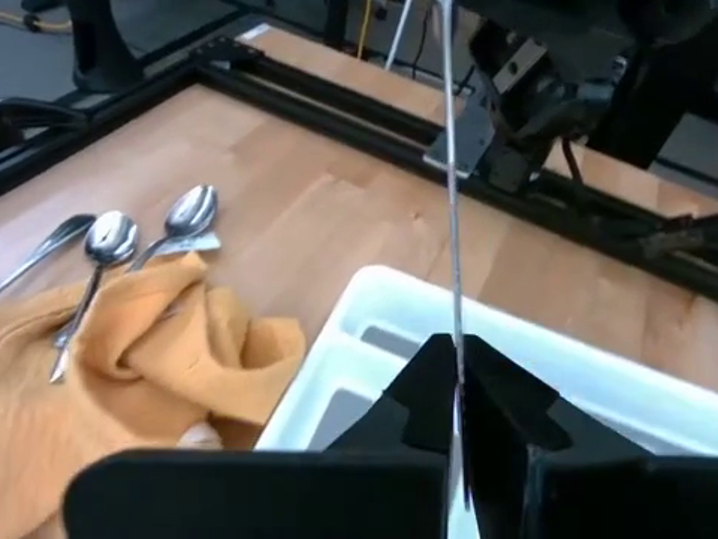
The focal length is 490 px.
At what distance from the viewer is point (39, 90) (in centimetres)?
202.0

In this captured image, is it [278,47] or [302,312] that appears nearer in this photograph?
[302,312]

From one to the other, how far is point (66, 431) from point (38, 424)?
0.047 ft

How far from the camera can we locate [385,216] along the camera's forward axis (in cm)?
45.4

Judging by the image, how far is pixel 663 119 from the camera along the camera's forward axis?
26.46 inches

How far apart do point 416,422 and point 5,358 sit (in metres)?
0.298

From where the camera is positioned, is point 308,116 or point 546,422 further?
point 308,116

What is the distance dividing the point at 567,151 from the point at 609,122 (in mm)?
290

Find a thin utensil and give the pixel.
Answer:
[450, 195]

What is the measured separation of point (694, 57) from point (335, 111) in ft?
1.609

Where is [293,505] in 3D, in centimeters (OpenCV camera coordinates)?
(-0.5, 1.7, 3.6)

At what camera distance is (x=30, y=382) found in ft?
0.889

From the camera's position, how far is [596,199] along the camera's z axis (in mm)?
480

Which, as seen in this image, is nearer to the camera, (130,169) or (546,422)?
(546,422)

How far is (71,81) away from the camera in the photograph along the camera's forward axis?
209.8 cm

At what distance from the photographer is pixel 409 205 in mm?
468

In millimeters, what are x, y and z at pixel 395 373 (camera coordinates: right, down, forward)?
(24, 67, 309)

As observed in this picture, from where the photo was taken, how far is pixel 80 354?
241 mm
